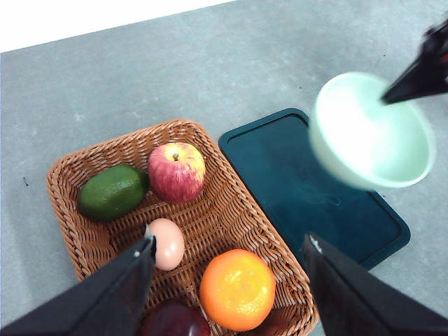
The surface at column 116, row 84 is 0cm above the table.
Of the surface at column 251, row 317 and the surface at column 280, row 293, the surface at column 251, row 317 is higher.
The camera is 39cm above the table.
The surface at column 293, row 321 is 6cm above the table.
